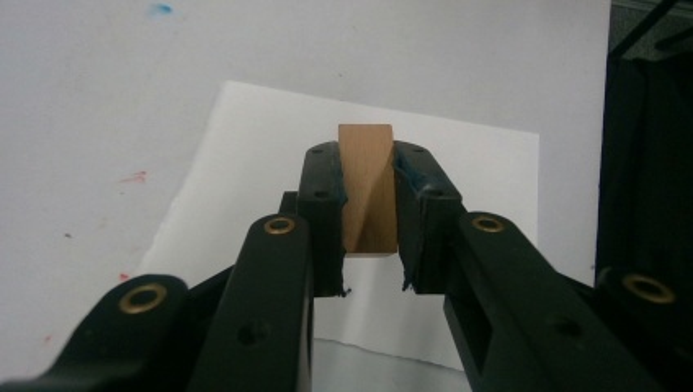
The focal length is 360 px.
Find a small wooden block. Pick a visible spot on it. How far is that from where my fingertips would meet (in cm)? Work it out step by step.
Where the fingertips would meet: pixel (362, 180), depth ~ 10.8 cm
Small wooden block: pixel (366, 188), depth ~ 10.4 cm
Forward = object depth - fingertip depth = 10.4 - 10.8 = -0.4 cm
Right of the fingertips ~ 0.1 cm
Down from the fingertips ~ 0.2 cm
Total distance = sqrt(forward**2 + right**2 + down**2) = sqrt((-0.4)**2 + 0.1**2 + 0.2**2) = 0.5 cm
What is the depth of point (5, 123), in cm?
16.7
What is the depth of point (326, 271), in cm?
8.6
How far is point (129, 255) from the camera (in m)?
0.15
